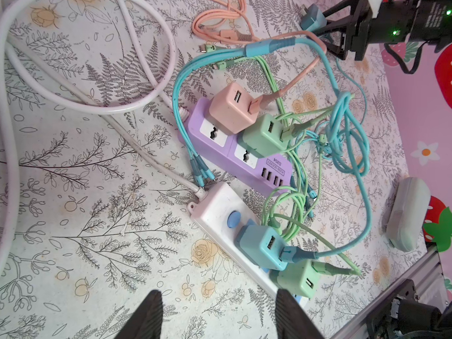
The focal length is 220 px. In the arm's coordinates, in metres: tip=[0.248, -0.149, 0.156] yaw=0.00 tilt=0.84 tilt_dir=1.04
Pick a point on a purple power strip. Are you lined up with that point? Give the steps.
Purple power strip: pixel (265, 174)
Going straight down, the gripper lands at: (144, 262)
Gap right in the picture ≈ 0.137 m
Gap up in the picture ≈ 0.095 m
Picture right, in the arm's axes = (cos(yaw), sin(yaw)) = (cos(0.00), sin(0.00)) = (1.000, 0.000)
Picture up, in the arm's axes = (-sin(yaw), cos(yaw)) = (0.000, 1.000)
Move = gap right × picture right + gap up × picture up = 0.137 × (1.000, 0.000) + 0.095 × (0.000, 1.000) = (0.137, 0.095) m
Target = tip + move = (0.248, -0.149) + (0.137, 0.095) = (0.385, -0.054) m
Length of the move = √(0.137² + 0.095²) = 0.167 m
Lined up (within 0.02 m)? 0.167 ≥ 0.02, so no
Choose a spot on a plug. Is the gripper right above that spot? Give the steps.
Plug: pixel (260, 140)
Going straight down, the gripper lands at: (144, 262)
Gap right in the picture ≈ 0.099 m
Gap up in the picture ≈ 0.118 m
Picture right, in the arm's axes = (cos(yaw), sin(yaw)) = (cos(0.00), sin(0.00)) = (1.000, 0.000)
Picture up, in the arm's axes = (-sin(yaw), cos(yaw)) = (0.000, 1.000)
Move = gap right × picture right + gap up × picture up = 0.099 × (1.000, 0.000) + 0.118 × (0.000, 1.000) = (0.099, 0.118) m
Target = tip + move = (0.248, -0.149) + (0.099, 0.118) = (0.347, -0.031) m
Length of the move = √(0.099² + 0.118²) = 0.154 m
Lined up (within 0.02 m)? 0.154 ≥ 0.02, so no
